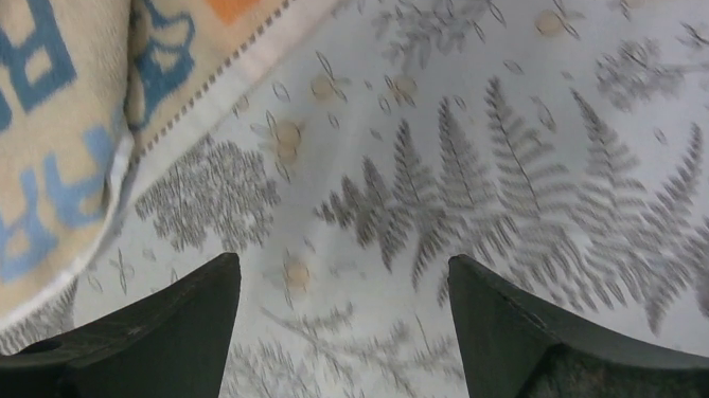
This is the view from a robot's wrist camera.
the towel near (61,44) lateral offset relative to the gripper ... Left by 113 millimeters
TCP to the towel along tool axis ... 85 millimeters
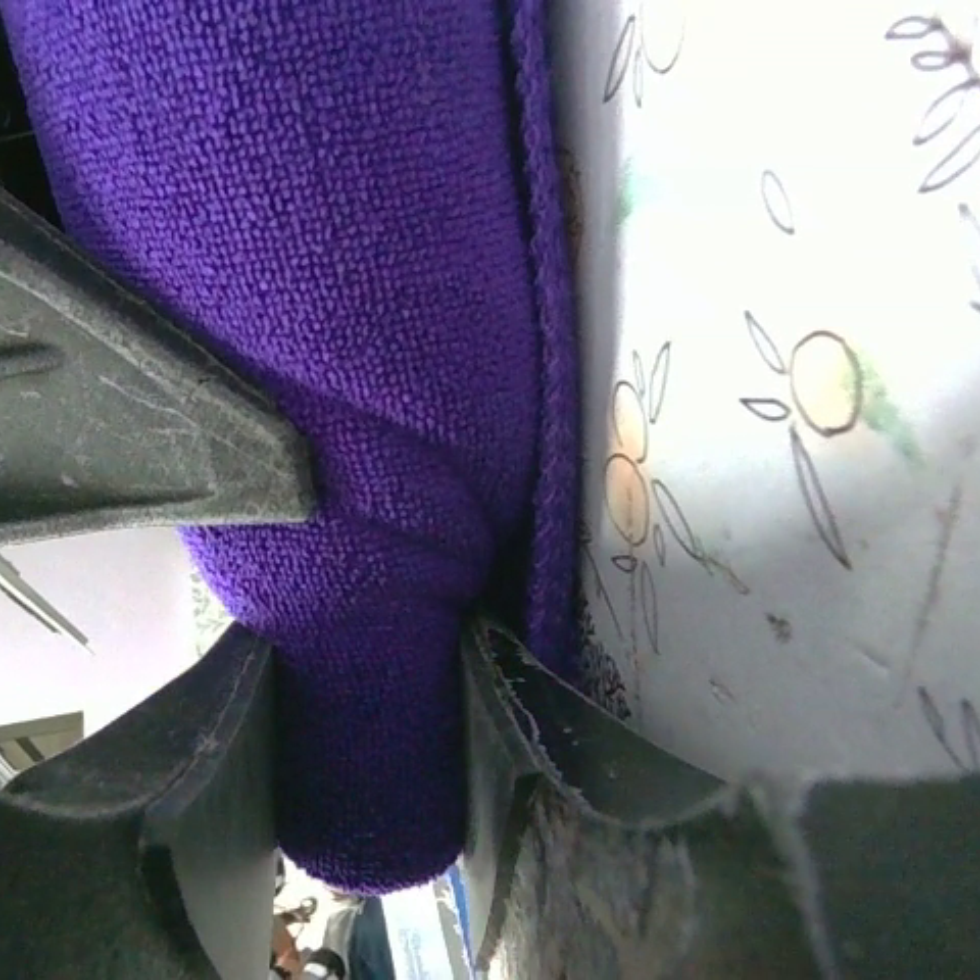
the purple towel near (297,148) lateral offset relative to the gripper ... Left by 8 millimeters
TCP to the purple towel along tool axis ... 5 millimeters
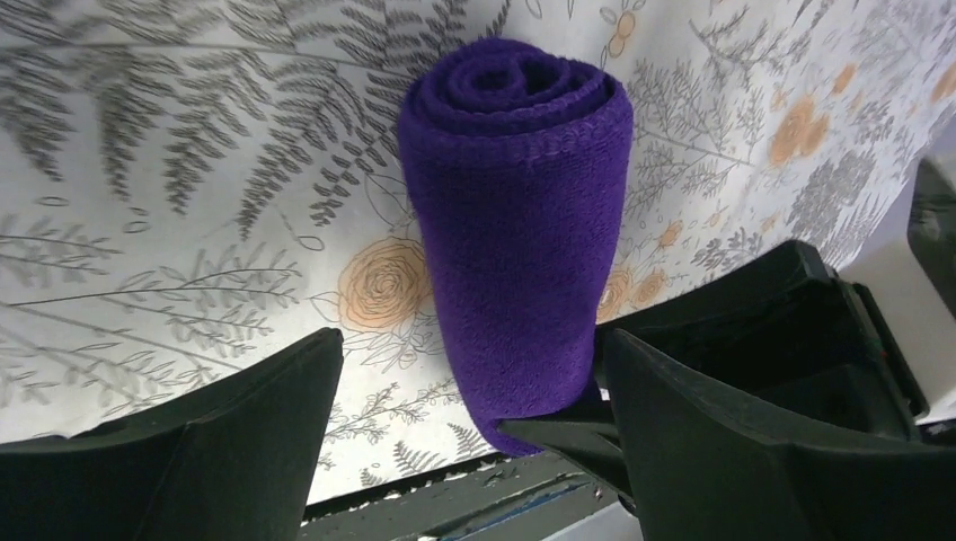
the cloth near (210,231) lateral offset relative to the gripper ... Left by 72 millimeters
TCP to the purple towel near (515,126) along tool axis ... 16 millimeters
